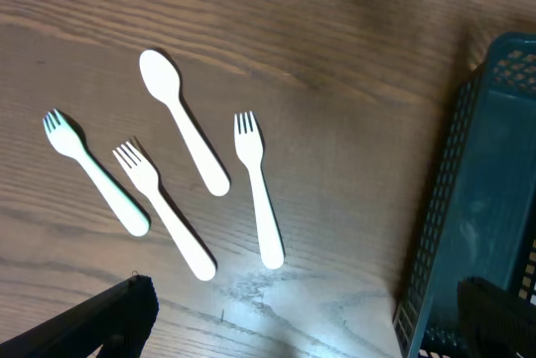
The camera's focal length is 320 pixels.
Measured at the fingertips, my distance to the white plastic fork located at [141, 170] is 28.8 cm.
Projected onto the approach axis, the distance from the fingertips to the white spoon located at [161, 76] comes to 26.3 cm.
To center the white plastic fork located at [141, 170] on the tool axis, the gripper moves 16.4 cm to the left and 6.4 cm down.
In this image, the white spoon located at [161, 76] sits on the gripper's left.
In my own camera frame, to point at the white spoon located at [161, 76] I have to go up.
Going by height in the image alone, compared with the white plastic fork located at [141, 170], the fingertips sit lower.
